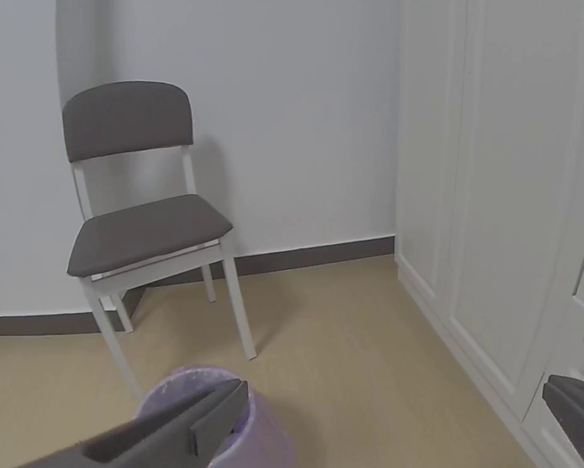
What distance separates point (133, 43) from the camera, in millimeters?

1039 millimetres or so.

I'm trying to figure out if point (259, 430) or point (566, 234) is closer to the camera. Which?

Point (566, 234) is nearer.

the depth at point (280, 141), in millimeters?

Estimated at 1225 millimetres.

